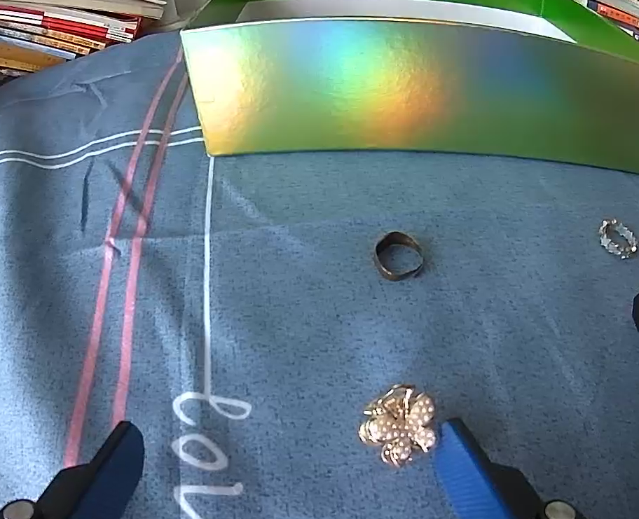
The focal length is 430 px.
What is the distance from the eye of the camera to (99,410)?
0.124 meters

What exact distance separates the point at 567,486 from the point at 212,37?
0.719ft

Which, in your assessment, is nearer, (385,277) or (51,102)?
(385,277)

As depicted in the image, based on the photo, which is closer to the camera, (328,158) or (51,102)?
(328,158)

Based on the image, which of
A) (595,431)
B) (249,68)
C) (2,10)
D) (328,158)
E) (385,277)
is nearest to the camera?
(595,431)

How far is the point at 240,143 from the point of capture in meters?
0.215

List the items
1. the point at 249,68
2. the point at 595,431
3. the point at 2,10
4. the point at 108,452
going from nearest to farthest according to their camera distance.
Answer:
1. the point at 108,452
2. the point at 595,431
3. the point at 249,68
4. the point at 2,10

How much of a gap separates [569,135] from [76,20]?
44.7 cm

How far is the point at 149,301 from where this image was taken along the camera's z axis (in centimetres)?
15.7

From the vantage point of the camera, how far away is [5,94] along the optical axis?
1.136 feet

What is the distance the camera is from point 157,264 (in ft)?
0.558

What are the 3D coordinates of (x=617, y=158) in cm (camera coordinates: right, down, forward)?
(18.0, -6.6, 21.0)

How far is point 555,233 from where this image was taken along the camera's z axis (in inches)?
7.05

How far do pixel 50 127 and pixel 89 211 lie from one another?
13.9cm

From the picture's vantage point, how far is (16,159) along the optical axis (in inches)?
9.21

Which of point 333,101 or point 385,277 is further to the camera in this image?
point 333,101

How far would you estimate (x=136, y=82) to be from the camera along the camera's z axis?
12.12 inches

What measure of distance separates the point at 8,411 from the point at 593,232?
0.266 m

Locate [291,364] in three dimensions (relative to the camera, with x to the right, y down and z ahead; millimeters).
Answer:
(-9, 34, 138)

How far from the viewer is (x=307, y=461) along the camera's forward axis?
4.53 inches

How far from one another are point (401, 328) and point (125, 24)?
0.418 metres

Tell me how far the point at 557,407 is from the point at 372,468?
6.7 cm

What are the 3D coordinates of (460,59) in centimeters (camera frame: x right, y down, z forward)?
(6.6, -9.4, 17.8)
